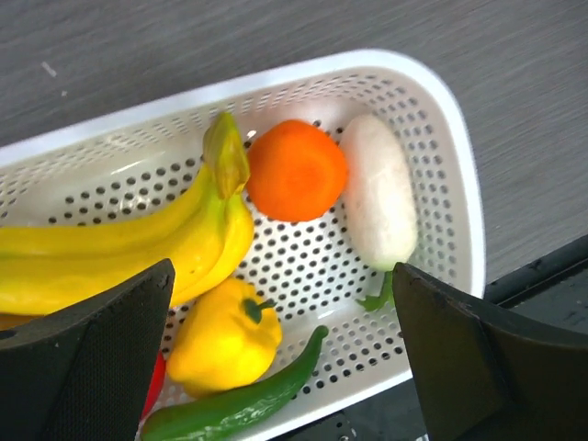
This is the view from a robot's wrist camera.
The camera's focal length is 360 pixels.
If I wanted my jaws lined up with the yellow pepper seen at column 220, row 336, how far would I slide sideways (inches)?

left by 1.9

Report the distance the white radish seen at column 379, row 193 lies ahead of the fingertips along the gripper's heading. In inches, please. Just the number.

4.2

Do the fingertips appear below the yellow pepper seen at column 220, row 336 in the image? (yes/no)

no

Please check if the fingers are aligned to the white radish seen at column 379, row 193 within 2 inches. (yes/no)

no

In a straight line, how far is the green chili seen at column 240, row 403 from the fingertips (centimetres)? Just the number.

16.3

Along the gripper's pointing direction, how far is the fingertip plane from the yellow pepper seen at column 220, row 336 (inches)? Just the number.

0.8

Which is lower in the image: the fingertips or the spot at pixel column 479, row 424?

the spot at pixel column 479, row 424

